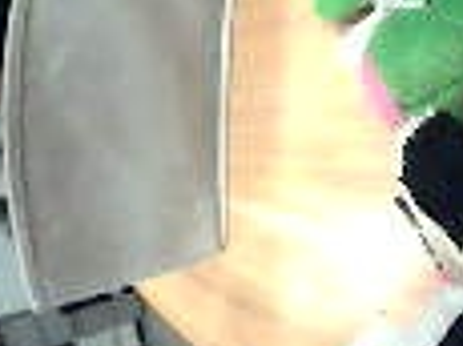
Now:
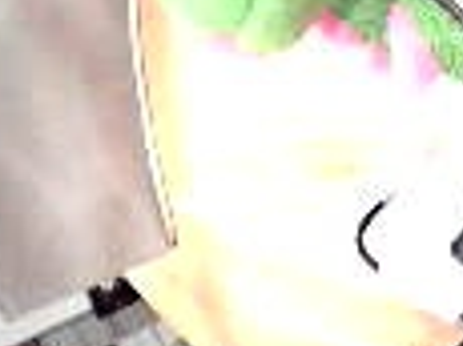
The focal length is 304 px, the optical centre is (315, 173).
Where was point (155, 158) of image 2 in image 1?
[224, 163]
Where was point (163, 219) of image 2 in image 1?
[220, 222]
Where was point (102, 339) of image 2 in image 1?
[62, 335]
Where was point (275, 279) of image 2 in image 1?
[355, 288]
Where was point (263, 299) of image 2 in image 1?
[332, 307]
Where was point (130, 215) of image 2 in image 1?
[193, 215]
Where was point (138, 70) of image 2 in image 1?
[225, 77]
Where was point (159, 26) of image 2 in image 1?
[263, 39]
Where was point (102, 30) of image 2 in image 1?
[199, 28]
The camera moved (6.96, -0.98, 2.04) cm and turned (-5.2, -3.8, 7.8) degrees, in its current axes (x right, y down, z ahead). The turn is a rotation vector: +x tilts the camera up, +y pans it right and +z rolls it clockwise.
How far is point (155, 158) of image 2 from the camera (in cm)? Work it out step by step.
Match in image 1: (224, 163)
Lens distortion: too large to triangulate
Estimated depth ≈ 23.4 cm
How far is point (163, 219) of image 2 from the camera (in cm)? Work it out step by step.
Match in image 1: (220, 222)
Lens distortion: too large to triangulate
Estimated depth ≈ 24.5 cm
